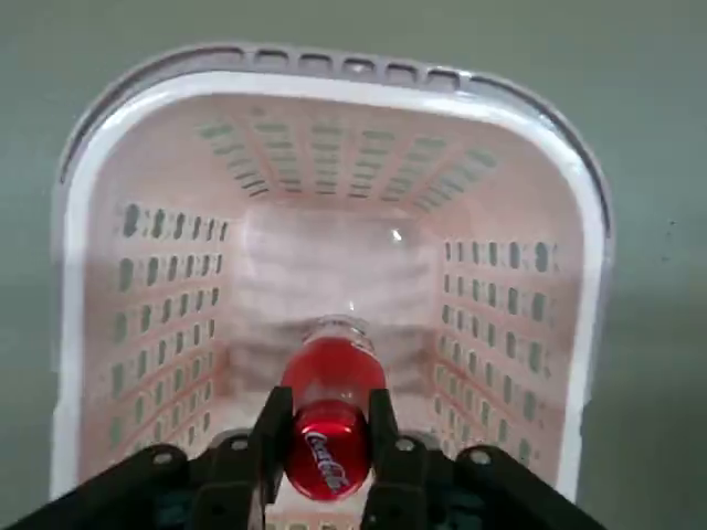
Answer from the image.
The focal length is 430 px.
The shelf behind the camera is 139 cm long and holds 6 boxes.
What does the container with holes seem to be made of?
It seems to be made of plastic.

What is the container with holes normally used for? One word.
Storage

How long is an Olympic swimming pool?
50 metres

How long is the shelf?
The shelf is 139 cm long.

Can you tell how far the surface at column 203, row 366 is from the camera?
about 28.0 cm

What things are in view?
A pale pink basket with a white rim, a red Coca-Cola drink, black gripper fingers and a grey-green surface are in view.

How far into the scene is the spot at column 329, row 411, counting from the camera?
about 13.2 cm

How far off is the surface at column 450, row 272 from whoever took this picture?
about 29.7 cm

